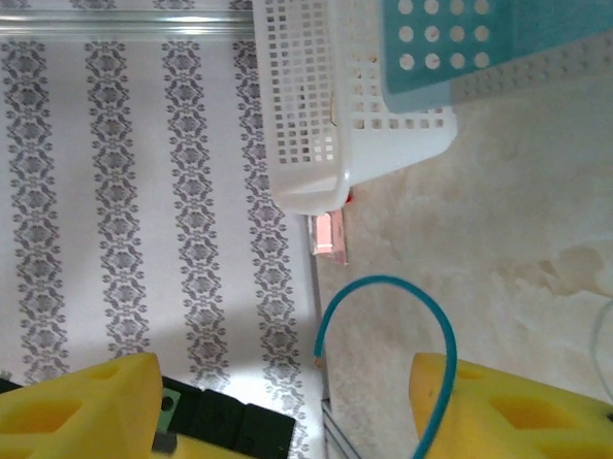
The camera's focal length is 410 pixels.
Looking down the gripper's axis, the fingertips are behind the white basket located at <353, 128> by 173 mm.
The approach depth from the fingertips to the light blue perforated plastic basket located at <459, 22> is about 187 mm.
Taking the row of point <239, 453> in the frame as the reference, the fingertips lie above it.
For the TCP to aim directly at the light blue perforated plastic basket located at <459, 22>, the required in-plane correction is 100 mm right and 74 mm up.
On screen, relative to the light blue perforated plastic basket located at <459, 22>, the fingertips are lower.
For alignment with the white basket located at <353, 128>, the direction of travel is right.
